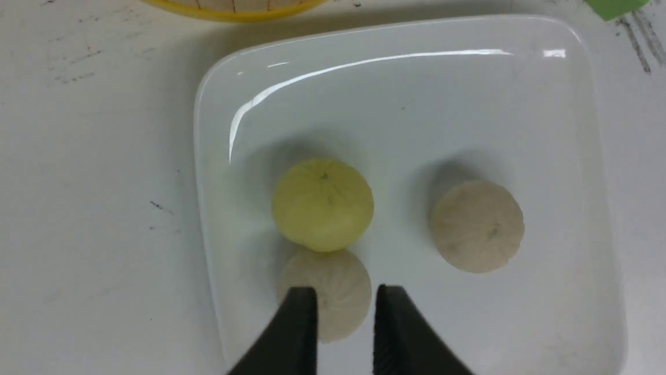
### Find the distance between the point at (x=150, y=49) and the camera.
287 millimeters

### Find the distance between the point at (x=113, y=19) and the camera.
284 millimeters

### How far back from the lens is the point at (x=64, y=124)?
282 millimeters

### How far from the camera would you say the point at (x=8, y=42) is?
276 millimeters

